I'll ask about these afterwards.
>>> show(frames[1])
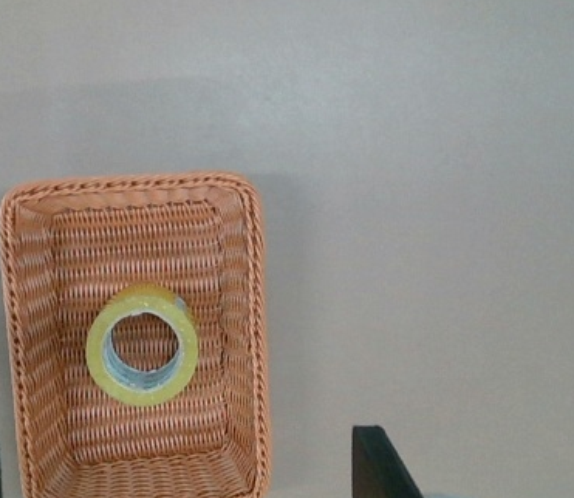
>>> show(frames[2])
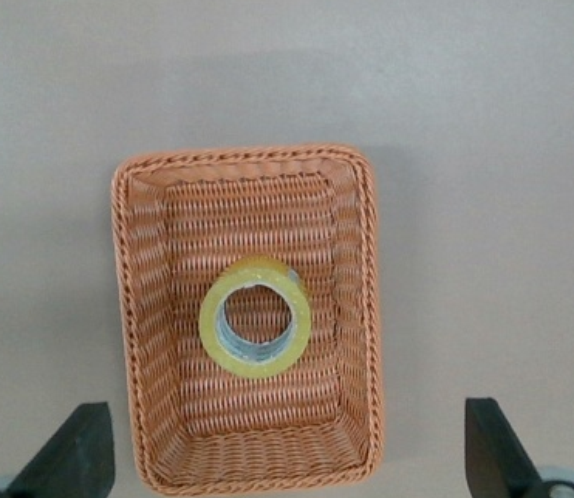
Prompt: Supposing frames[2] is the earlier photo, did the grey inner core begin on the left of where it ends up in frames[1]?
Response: no

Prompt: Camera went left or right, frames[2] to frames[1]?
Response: right

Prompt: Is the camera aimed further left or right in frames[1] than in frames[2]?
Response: right

